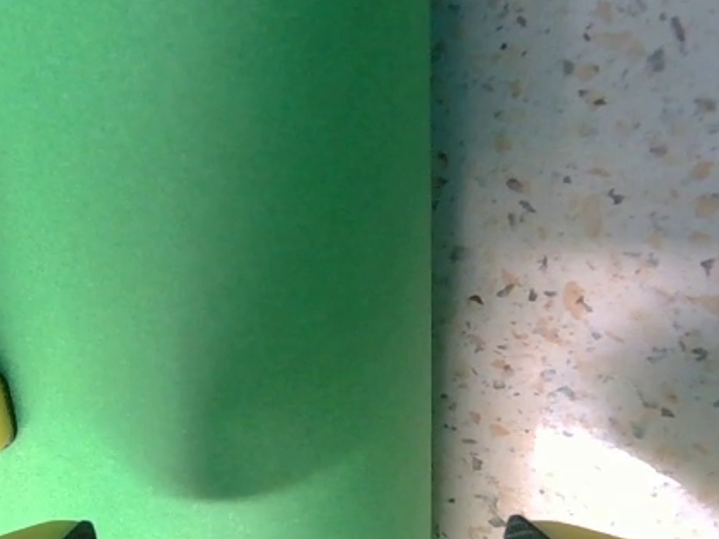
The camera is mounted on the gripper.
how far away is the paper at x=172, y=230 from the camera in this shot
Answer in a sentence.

The paper at x=172, y=230 sits 9.3 centimetres from the camera.

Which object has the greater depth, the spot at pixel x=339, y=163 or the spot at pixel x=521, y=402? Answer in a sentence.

Of the spot at pixel x=339, y=163 and the spot at pixel x=521, y=402, the camera is farther from the spot at pixel x=521, y=402.

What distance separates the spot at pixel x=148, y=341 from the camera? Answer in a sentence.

The camera is separated from the spot at pixel x=148, y=341 by 9.9 centimetres.

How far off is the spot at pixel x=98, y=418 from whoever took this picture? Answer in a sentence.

The spot at pixel x=98, y=418 has a depth from the camera of 10.7 centimetres.

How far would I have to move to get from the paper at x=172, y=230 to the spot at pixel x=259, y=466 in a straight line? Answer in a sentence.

From the paper at x=172, y=230 to the spot at pixel x=259, y=466 it is 3.8 centimetres.

